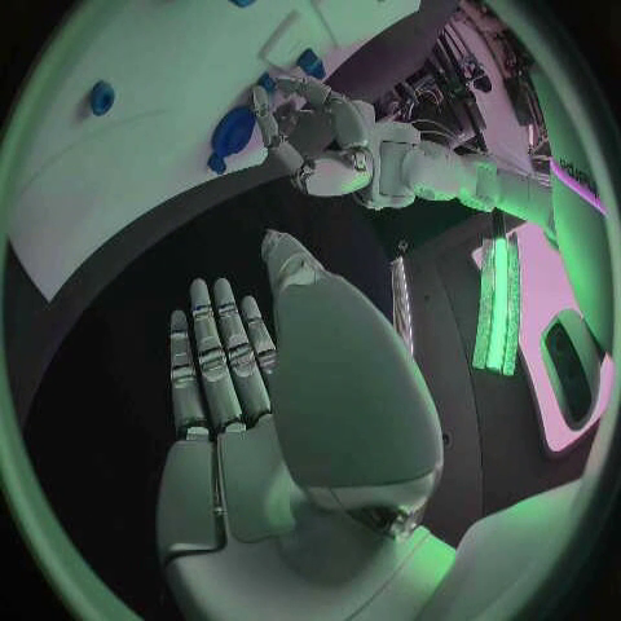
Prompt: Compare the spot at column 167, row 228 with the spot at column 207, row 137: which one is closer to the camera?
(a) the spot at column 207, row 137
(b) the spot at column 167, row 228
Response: (a) the spot at column 207, row 137

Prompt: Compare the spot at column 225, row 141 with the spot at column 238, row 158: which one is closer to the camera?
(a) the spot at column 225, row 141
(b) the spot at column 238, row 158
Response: (a) the spot at column 225, row 141

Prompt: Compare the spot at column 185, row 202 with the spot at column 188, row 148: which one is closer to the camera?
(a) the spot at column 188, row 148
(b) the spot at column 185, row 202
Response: (a) the spot at column 188, row 148

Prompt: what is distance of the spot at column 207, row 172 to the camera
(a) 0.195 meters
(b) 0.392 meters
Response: (a) 0.195 meters

